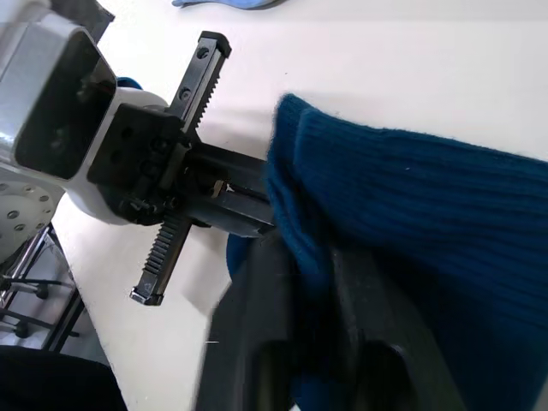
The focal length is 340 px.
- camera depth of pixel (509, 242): 6.9 cm
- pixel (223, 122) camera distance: 22.1 cm
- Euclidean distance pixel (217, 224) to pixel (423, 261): 8.2 cm
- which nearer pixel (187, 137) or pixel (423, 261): pixel (423, 261)
